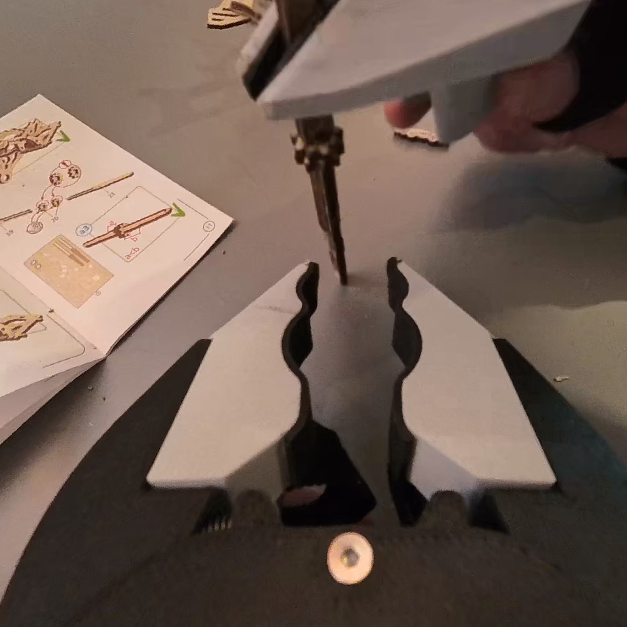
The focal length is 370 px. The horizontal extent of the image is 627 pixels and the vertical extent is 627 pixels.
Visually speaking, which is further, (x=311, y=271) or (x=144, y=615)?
(x=311, y=271)

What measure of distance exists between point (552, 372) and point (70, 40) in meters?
0.363

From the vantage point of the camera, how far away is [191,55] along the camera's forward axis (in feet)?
0.824

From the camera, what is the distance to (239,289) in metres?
0.185

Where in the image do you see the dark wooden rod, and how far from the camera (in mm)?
(325, 205), 114 mm

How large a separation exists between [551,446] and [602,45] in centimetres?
8.8

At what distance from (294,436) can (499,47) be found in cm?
8.4

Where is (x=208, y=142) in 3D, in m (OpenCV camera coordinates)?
(-0.059, -0.101, 0.222)

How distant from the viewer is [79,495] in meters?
0.066

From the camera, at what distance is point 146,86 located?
0.801ft

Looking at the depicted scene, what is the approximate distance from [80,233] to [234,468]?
18.6 cm

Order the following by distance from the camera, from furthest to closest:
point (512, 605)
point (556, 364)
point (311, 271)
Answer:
point (556, 364), point (311, 271), point (512, 605)

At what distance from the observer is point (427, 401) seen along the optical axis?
0.075m

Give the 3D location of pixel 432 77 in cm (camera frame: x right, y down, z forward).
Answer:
(2.4, -4.7, 7.0)

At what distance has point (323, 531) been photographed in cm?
5.3

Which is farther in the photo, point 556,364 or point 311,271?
point 556,364

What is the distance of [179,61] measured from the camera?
9.84 inches

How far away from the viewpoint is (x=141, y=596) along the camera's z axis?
5.0 centimetres

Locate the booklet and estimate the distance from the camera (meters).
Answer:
(56, 243), 0.203 meters
